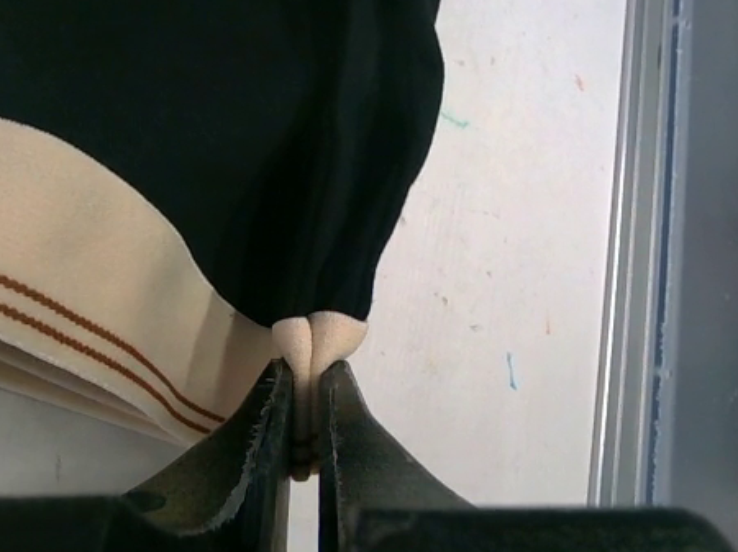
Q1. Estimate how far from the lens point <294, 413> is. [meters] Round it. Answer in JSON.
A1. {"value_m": 0.13}

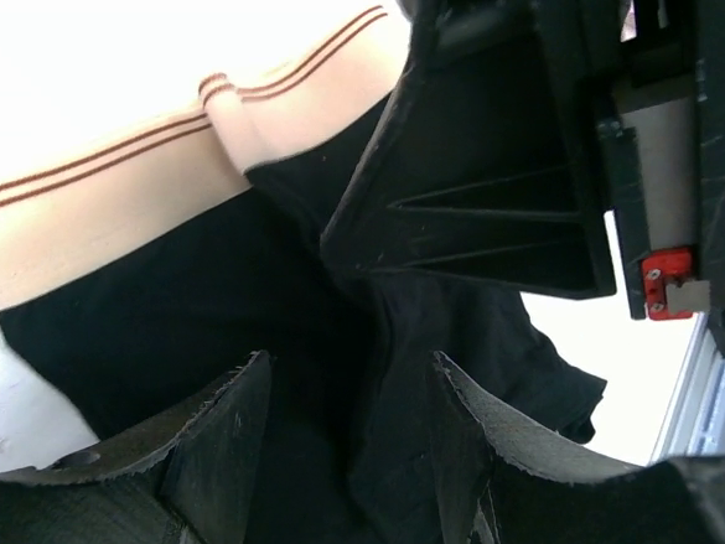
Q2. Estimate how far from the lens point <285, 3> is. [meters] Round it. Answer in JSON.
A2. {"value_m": 0.20}

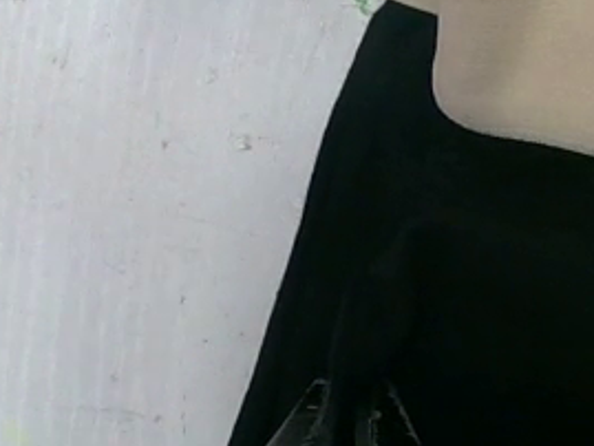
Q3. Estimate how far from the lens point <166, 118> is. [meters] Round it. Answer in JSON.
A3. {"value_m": 0.16}

